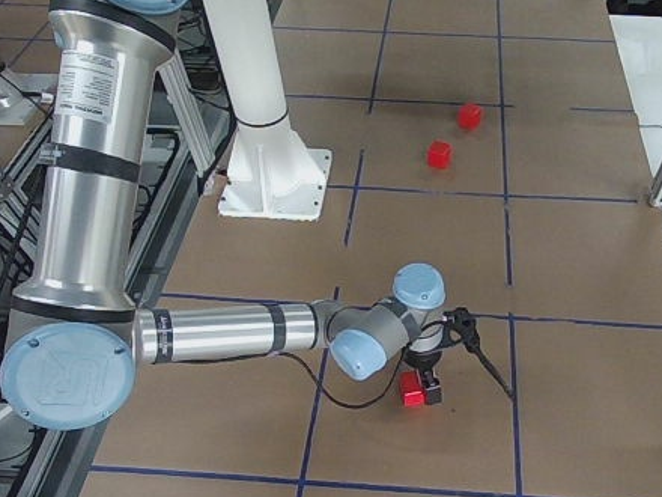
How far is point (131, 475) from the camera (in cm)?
103.0
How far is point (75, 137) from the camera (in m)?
0.546
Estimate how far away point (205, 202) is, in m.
1.442
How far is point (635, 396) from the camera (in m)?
1.124
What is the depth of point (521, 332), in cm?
121.8
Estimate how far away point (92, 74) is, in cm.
54.0
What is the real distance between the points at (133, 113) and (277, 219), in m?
0.845
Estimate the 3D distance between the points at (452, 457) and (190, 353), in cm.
52.1
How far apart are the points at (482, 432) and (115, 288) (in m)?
0.714
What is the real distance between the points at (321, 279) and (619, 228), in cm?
75.4
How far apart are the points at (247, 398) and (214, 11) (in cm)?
75.7
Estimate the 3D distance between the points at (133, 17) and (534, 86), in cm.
147.8
